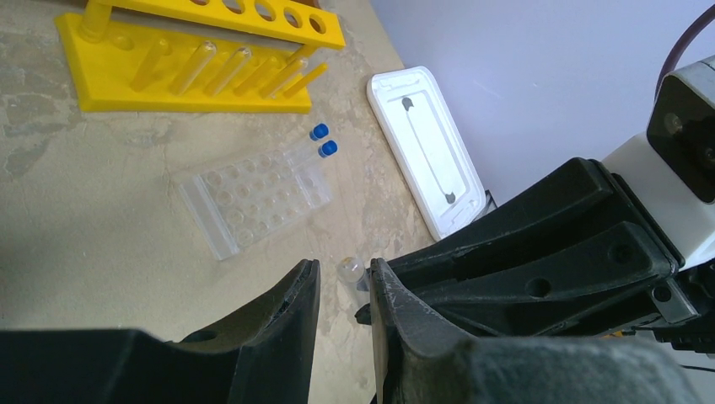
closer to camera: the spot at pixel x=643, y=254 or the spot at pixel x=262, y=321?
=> spot at pixel x=262, y=321
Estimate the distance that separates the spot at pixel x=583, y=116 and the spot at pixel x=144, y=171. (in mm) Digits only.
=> 645
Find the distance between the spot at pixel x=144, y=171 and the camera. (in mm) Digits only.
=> 301
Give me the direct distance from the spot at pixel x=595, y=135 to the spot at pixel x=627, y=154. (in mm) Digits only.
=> 534
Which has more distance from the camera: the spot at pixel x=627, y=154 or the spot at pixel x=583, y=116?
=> spot at pixel x=583, y=116
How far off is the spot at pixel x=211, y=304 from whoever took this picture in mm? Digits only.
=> 312
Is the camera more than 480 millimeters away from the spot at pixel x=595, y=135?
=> yes
